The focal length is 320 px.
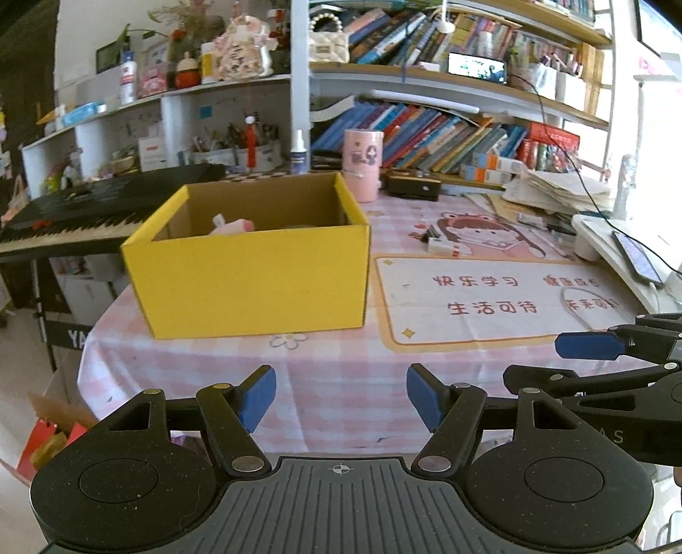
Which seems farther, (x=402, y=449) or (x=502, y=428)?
(x=402, y=449)

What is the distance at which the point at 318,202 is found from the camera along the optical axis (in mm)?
463

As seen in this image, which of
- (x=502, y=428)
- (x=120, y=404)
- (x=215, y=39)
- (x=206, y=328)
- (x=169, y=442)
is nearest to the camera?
(x=169, y=442)

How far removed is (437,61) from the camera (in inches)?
26.04

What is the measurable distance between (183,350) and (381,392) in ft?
0.71

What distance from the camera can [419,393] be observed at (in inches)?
4.67

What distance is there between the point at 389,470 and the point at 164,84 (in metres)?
1.03

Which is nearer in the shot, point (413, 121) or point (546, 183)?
point (546, 183)

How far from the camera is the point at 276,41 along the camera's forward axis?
0.60 m

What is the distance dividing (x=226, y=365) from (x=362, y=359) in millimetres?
141

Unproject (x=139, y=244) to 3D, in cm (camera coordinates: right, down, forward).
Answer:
(-18.9, -4.5, 24.9)

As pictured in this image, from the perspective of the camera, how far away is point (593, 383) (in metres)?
0.10

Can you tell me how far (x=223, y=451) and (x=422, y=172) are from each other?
0.79 m

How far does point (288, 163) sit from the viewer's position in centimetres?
98.6

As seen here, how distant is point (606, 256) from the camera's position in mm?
426

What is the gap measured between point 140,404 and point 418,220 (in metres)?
0.61

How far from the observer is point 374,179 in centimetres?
67.6

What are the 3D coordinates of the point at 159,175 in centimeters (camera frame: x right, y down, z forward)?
(-52.4, -33.8, 75.4)

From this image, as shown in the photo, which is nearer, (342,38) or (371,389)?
(371,389)

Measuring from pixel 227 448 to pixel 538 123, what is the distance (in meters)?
1.11

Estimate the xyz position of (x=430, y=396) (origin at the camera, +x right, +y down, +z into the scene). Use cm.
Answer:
(3.1, 3.6, 10.6)

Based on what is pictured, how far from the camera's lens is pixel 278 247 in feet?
0.90

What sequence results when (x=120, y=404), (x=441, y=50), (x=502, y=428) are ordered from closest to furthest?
(x=502, y=428) → (x=120, y=404) → (x=441, y=50)
